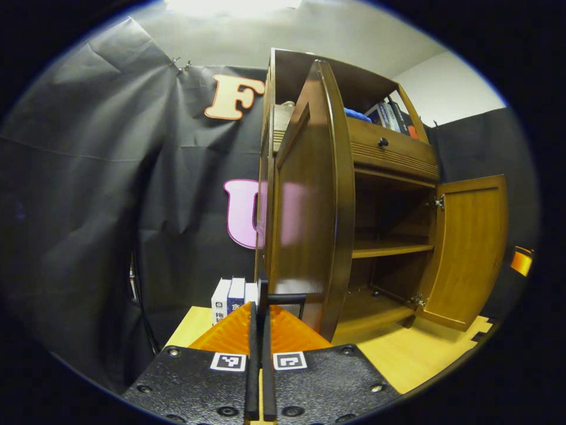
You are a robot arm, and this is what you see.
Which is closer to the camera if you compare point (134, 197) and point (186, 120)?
Point (134, 197) sits closer.
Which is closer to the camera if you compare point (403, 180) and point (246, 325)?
Point (246, 325) sits closer.
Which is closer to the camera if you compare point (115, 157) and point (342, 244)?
Point (342, 244) sits closer.
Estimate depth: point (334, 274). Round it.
Roughly 16 centimetres.
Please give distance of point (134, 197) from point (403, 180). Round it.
It comes to 76 centimetres.
